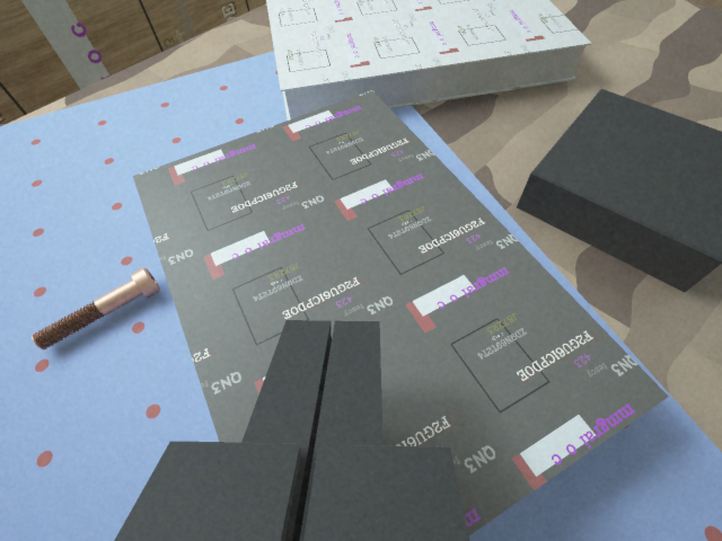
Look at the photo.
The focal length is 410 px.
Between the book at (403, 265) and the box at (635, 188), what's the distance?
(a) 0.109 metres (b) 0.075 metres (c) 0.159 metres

(a)

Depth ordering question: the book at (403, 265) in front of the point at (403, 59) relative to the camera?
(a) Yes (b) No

(a)

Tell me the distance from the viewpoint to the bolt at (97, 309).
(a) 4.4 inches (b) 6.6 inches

(b)

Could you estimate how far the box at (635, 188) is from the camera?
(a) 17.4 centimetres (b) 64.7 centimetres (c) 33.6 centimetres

(a)

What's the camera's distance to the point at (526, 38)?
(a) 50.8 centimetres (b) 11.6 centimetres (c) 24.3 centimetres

(c)

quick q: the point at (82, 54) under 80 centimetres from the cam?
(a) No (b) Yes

(b)

